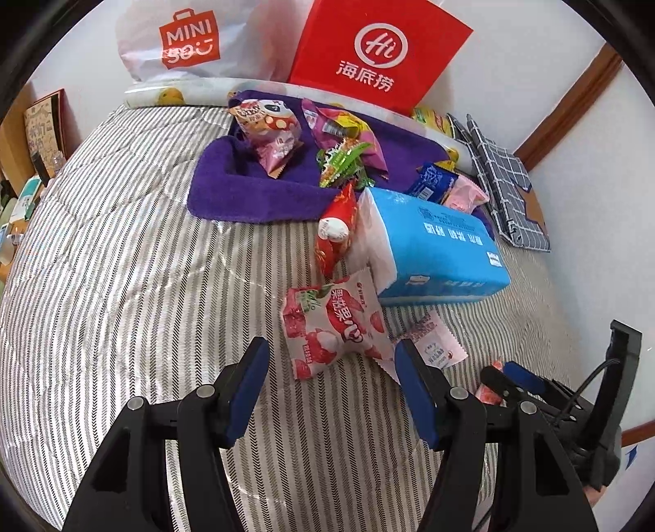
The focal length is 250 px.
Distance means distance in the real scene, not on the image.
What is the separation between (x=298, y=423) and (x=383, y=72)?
473mm

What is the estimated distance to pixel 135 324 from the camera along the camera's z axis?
13.1 centimetres

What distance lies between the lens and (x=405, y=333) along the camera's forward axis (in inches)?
7.79

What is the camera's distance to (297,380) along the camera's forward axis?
154mm

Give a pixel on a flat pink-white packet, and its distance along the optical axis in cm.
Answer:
(434, 340), 19.1 cm

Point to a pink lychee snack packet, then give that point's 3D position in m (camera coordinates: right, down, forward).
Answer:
(332, 327), at (0.000, 0.031, 0.156)

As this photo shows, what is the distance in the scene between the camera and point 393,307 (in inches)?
8.45

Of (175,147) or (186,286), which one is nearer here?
(186,286)

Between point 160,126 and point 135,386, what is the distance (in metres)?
0.309

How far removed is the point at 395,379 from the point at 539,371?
0.279 m

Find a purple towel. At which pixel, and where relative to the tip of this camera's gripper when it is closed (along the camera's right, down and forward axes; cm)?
(246,184), offset (-6.7, -10.7, 4.7)

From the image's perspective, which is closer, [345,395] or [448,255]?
[345,395]

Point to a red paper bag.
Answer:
(377, 53)

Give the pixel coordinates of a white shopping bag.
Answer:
(188,41)

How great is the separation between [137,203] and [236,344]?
16.3cm

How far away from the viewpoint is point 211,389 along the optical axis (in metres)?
0.069

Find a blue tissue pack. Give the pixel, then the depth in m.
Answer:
[434,246], 0.180 m

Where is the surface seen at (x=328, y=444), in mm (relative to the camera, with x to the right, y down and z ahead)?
(-3, 110, 141)

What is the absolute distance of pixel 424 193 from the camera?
11.42 inches

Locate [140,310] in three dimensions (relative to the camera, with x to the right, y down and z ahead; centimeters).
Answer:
(-13.5, 2.3, 13.8)

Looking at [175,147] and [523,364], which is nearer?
[175,147]

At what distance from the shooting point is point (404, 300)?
20.0 cm

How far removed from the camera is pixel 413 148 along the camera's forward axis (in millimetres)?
373
